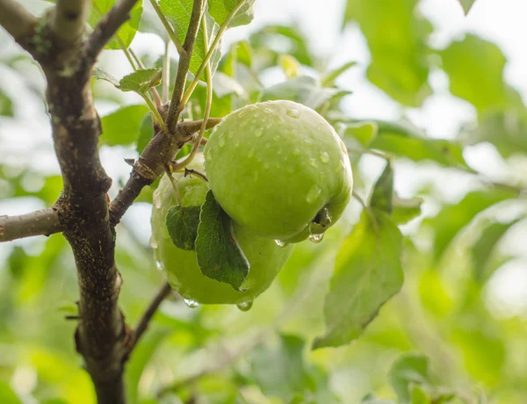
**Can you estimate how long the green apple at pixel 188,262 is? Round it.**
A ruler laid along the green apple at pixel 188,262 would read about 6 cm.

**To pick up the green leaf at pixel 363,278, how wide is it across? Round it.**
The physical width of the green leaf at pixel 363,278 comes out to 3 cm.

